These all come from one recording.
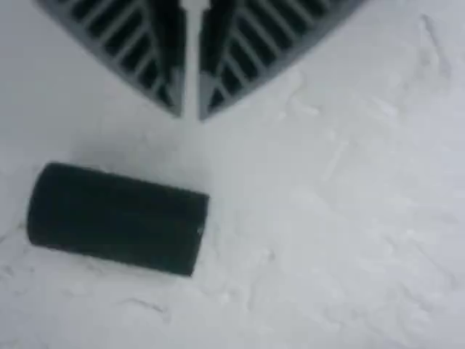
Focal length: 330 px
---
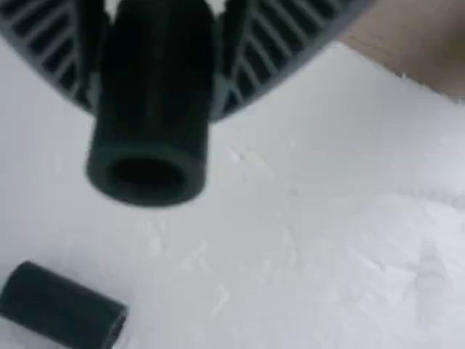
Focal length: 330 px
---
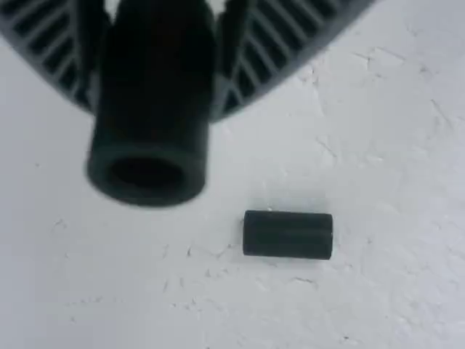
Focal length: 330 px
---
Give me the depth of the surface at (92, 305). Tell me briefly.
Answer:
Looks like 9.5 inches.
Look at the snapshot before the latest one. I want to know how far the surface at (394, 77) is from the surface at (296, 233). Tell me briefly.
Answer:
4.8 inches or so.
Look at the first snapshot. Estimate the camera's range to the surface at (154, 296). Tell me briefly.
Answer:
Somewhere near 5.9 inches.
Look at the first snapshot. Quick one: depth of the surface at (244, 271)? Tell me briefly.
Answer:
Roughly 5.9 inches.
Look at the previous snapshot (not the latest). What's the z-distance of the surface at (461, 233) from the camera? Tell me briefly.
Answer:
Approximately 9.0 inches.
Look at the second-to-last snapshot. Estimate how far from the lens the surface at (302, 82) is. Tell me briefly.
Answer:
8.6 inches, roughly.
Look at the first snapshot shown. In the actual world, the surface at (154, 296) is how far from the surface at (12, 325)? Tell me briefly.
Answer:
Estimated: 2.6 inches.
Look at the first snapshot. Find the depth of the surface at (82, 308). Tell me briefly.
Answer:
5.8 inches from the camera.
